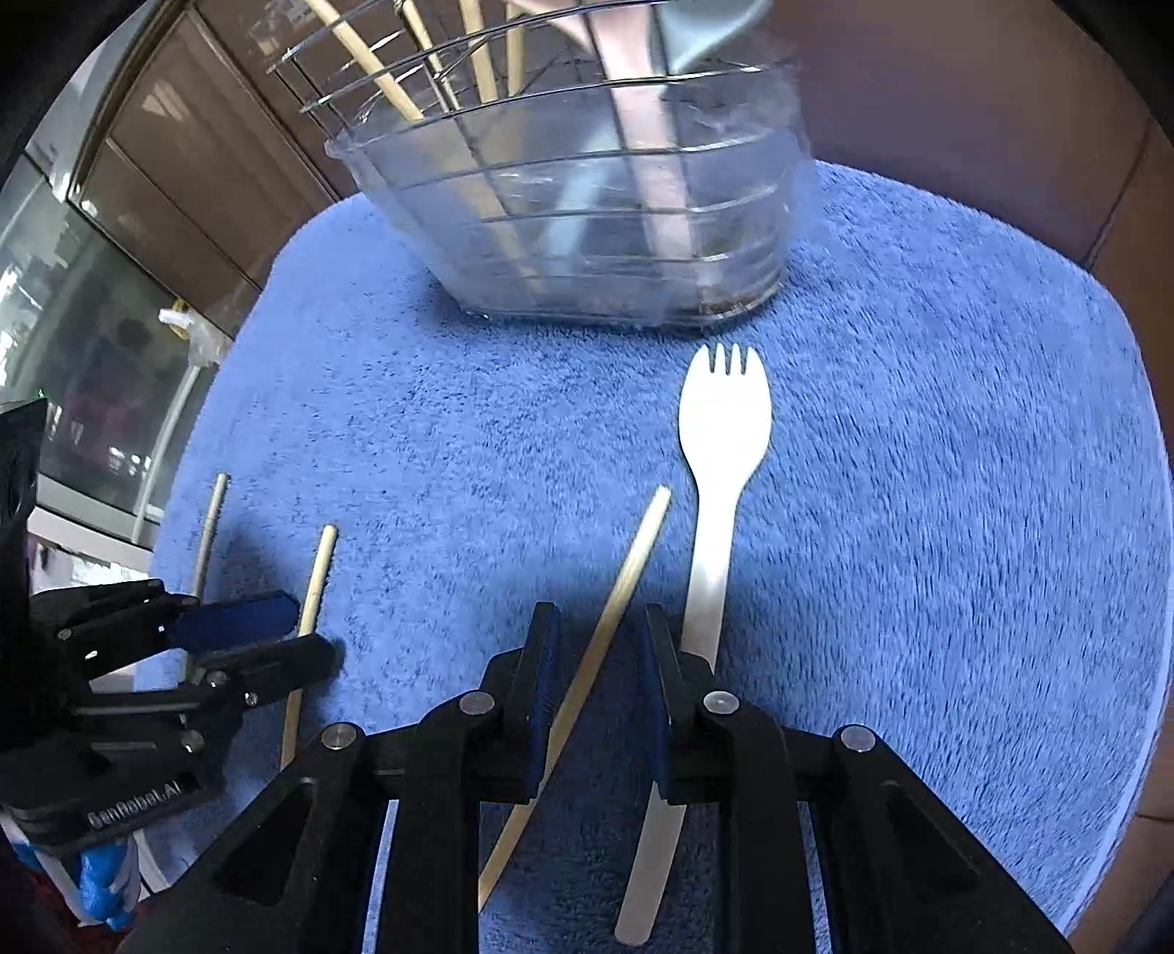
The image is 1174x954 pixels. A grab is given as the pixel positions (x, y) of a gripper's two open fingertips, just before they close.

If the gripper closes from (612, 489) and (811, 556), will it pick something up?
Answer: Yes

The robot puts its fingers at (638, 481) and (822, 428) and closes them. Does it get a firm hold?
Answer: Yes

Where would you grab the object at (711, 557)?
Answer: [[624, 525], [832, 409]]

